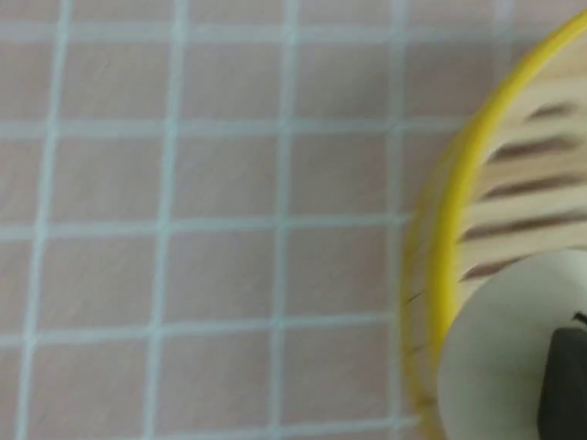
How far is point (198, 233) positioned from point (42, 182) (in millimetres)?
63

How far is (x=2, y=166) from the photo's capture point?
0.277 m

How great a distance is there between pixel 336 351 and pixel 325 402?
0.020 m

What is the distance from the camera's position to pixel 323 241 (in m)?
0.276

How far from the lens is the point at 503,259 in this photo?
247 millimetres

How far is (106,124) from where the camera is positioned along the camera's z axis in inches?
11.00

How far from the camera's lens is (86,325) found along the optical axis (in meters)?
0.270

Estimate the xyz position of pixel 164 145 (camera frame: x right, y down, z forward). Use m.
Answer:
(-0.051, -0.030, 0.279)

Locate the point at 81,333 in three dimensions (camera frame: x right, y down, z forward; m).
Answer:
(-0.080, 0.043, 0.270)

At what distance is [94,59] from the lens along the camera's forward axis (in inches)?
11.09

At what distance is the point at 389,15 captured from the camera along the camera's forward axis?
0.940 ft

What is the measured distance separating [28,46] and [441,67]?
166 mm

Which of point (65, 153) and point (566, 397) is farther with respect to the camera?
point (65, 153)

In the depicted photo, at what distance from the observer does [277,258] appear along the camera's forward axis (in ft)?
0.902

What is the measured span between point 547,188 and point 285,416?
131 mm

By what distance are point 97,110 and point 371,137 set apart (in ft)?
0.360

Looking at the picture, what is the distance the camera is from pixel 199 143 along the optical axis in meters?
0.279

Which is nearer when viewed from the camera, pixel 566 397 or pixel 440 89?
pixel 566 397

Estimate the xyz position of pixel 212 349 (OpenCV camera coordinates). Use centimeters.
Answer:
(-3.1, 5.0, 27.0)

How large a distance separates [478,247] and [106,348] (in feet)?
0.474
